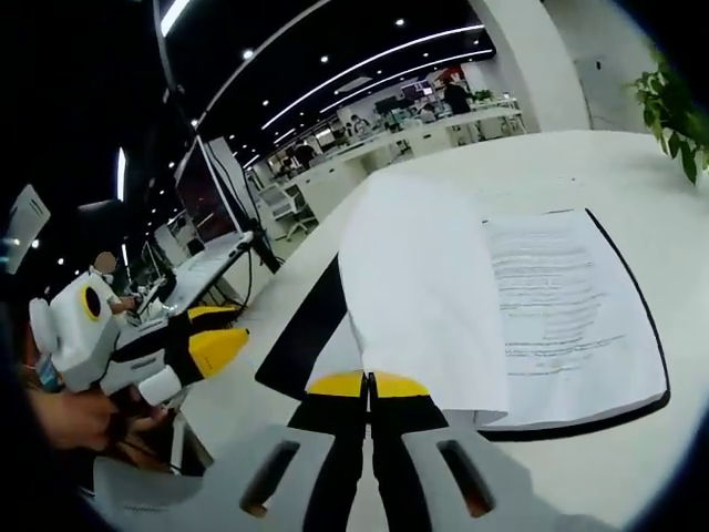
- the spot at [343, 229] camera range: 2 ft
- the spot at [480, 99] camera range: 11 ft
- the spot at [173, 236] camera range: 14 ft
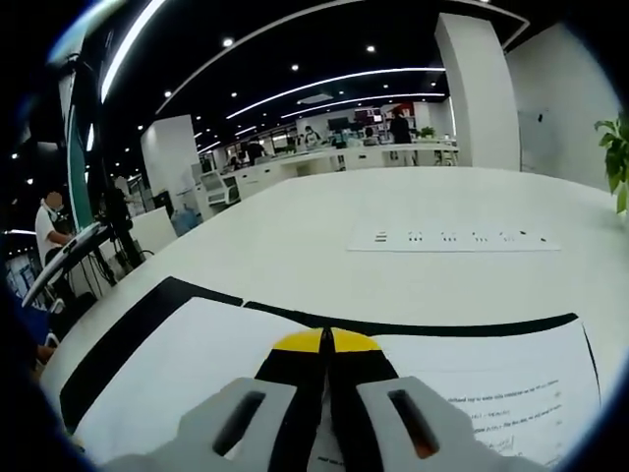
- the spot at [317, 141] camera range: 17 ft
- the spot at [185, 120] camera range: 11 ft
- the spot at [324, 113] camera range: 17 ft
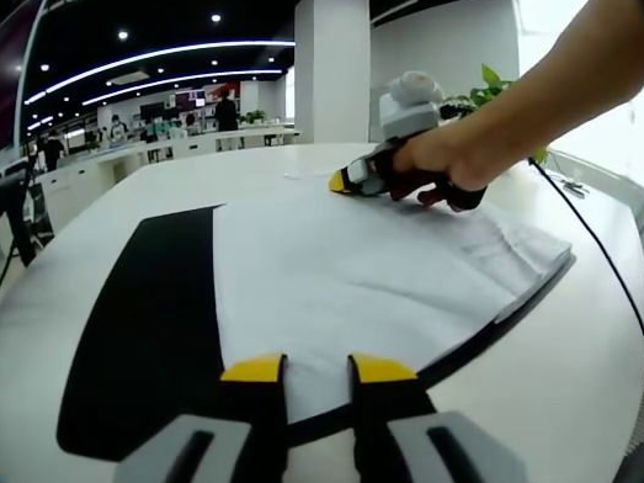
- the spot at [158, 120] camera range: 13 ft
- the spot at [345, 144] camera range: 3 ft
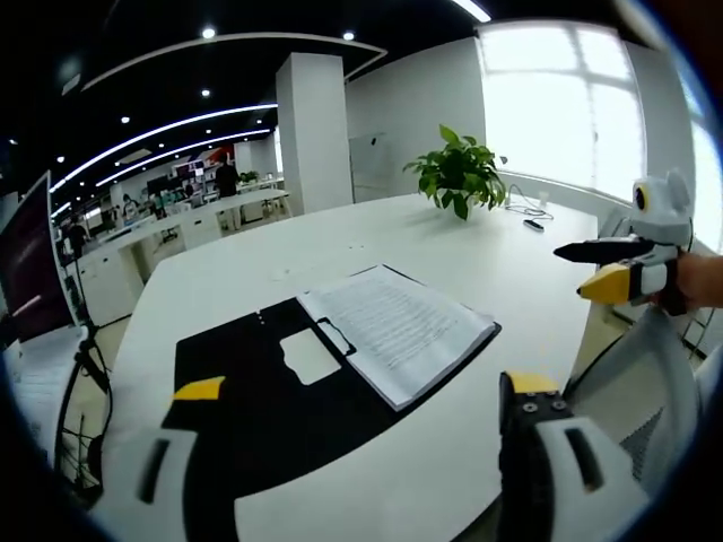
- the spot at [425, 344] camera range: 1 ft
- the spot at [543, 151] camera range: 5 ft
